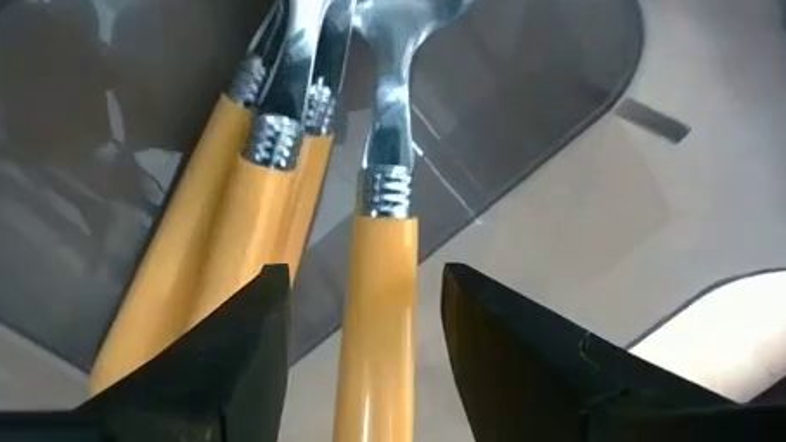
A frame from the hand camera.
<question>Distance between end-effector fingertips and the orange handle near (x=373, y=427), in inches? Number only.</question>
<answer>1.2</answer>
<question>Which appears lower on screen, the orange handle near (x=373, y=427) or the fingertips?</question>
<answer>the orange handle near (x=373, y=427)</answer>
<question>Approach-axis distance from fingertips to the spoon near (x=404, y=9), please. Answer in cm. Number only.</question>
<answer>2.8</answer>
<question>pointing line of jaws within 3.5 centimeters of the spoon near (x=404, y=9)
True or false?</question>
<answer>false</answer>
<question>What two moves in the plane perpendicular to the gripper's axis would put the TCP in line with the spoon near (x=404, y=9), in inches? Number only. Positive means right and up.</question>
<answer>(0.2, 2.0)</answer>
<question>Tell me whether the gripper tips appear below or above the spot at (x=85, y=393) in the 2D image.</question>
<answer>above</answer>
